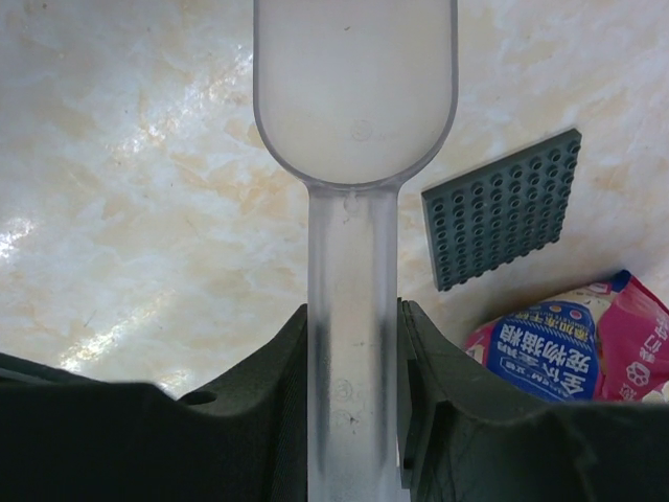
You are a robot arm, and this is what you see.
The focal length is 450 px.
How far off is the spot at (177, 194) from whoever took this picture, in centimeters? Its depth is about 26.5 centimeters.
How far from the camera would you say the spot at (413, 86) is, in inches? Maybe 4.7 inches.
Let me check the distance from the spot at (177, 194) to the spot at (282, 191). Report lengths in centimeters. The distance is about 6.2 centimeters.
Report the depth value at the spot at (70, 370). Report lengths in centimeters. Depth: 35.3 centimeters.
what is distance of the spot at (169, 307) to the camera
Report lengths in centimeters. The depth is 33.6 centimeters.
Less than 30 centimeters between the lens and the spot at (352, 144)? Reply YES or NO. YES.
